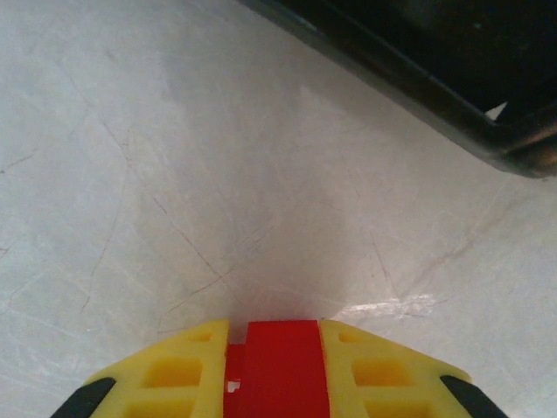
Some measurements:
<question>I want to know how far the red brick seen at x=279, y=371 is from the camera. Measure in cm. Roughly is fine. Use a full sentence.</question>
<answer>The red brick seen at x=279, y=371 is at a depth of 7 centimeters.</answer>
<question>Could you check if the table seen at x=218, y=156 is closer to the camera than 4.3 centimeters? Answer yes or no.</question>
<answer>no</answer>
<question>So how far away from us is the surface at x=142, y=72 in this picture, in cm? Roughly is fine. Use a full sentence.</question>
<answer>The surface at x=142, y=72 is at a depth of 7 centimeters.</answer>
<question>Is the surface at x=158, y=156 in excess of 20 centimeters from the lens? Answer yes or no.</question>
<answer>no</answer>
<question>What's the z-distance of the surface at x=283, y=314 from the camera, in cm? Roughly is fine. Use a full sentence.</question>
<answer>The surface at x=283, y=314 lies at roughly 10 centimeters from the camera.</answer>
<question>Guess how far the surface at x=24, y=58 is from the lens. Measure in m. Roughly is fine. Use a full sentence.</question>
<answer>Measured from the camera, the surface at x=24, y=58 is 0.07 meters away.</answer>
